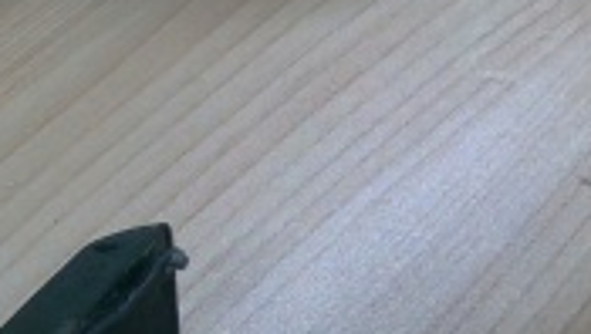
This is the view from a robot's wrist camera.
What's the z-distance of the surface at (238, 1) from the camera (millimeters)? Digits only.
176
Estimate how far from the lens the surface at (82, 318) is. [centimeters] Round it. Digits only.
7
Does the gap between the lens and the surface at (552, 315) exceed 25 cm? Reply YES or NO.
NO
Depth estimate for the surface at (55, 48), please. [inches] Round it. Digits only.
7
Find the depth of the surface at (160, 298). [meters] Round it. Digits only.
0.09
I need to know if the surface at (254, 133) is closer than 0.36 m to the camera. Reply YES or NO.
YES
